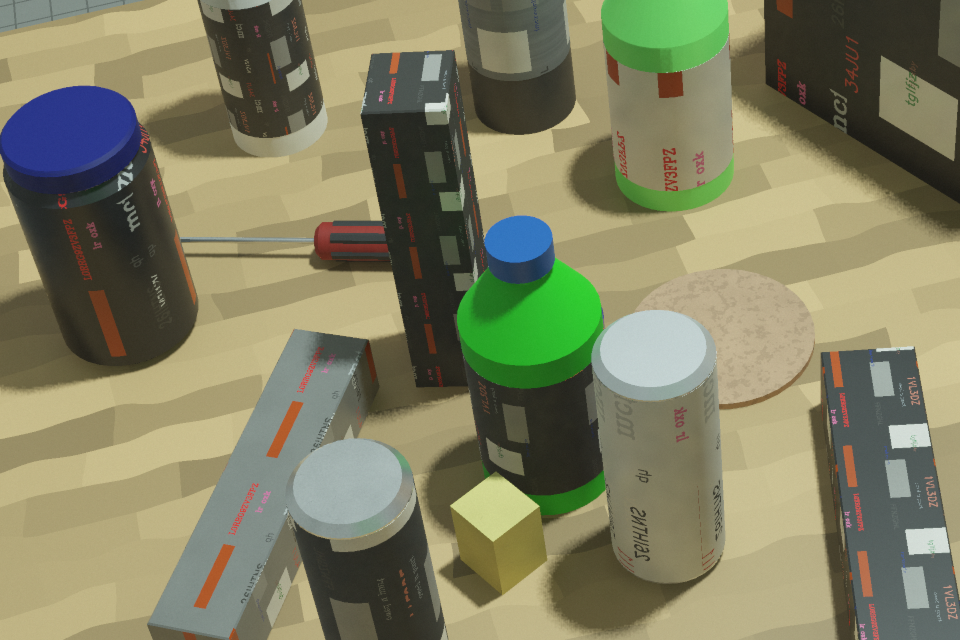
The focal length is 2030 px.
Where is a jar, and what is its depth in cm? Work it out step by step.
Position in the image: (99, 224)
Edge pixels: (51, 91), (151, 358)
Apparent span = √((151 - 51)² + (358 - 91)²) = 285 px
Physical span ≈ 14.9 cm
Depth = focal length · physical span / apparent span = 2030 · 14.9 / 285 = 106.1 cm
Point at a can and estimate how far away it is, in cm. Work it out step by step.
Position in the image: (661, 444)
Edge pixels: (601, 449), (720, 444)
Apparent span = √((720 - 601)² + (449 - 444)²) = 119 px
Physical span ≈ 5.2 cm
Depth = focal length · physical span / apparent span = 2030 · 5.2 / 119 = 88.7 cm
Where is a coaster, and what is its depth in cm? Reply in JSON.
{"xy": [744, 329], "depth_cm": 104.2}
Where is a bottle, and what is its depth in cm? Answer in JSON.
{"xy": [534, 368], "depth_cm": 90.3}
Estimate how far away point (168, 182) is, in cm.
118.3
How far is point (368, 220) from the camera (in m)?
1.139
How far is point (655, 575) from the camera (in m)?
0.932
